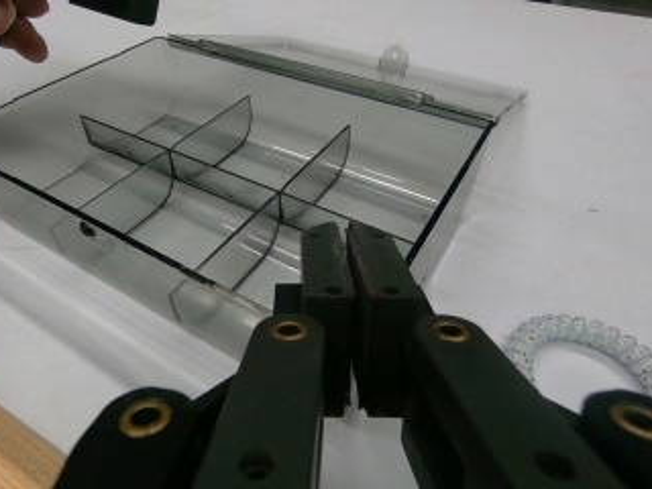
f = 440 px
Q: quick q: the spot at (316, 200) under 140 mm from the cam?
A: No
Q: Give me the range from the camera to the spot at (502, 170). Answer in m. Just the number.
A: 0.227
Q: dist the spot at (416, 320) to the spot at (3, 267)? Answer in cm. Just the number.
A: 17.4
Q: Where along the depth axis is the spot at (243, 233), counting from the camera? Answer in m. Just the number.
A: 0.186
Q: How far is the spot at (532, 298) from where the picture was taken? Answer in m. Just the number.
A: 0.168
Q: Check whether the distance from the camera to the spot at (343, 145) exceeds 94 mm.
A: Yes
